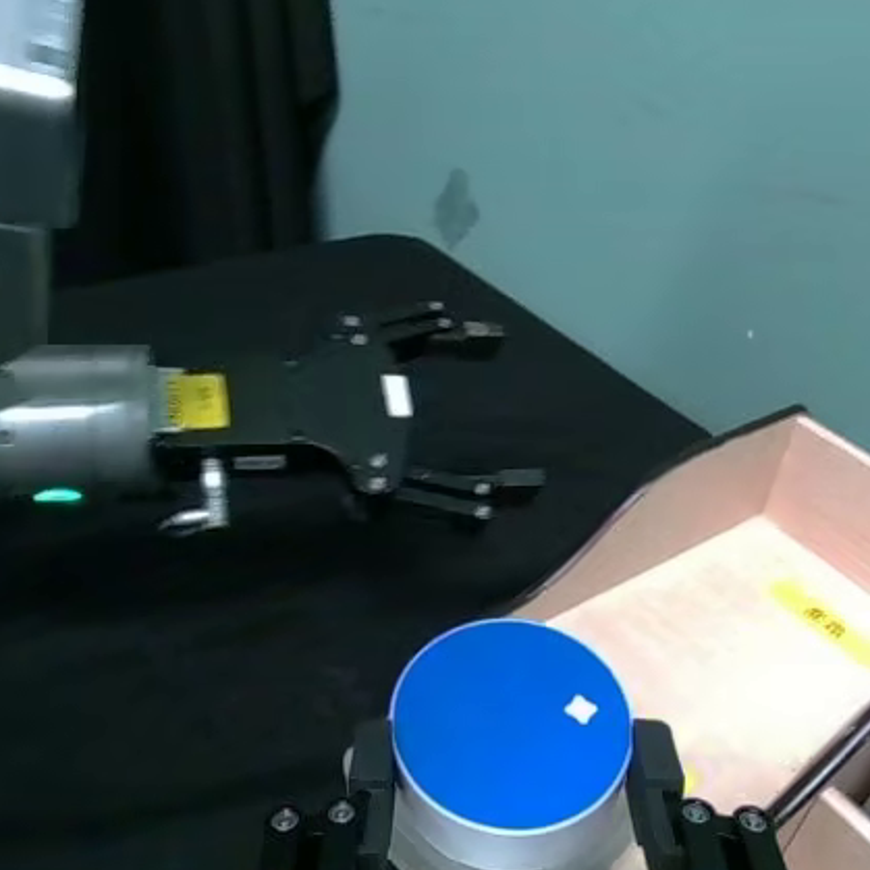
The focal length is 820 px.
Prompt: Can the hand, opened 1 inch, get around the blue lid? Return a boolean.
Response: false

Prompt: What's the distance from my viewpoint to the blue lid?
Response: 6.1 inches

